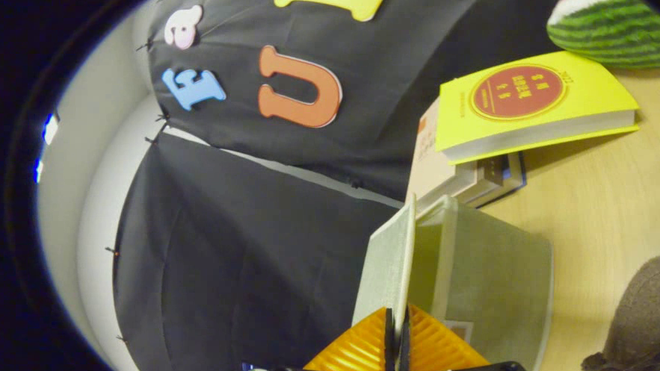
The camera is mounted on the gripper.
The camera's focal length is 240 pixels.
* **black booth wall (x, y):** (244,270)
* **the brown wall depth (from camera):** not in frame
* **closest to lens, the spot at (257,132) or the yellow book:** the yellow book
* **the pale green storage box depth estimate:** 0.145 meters
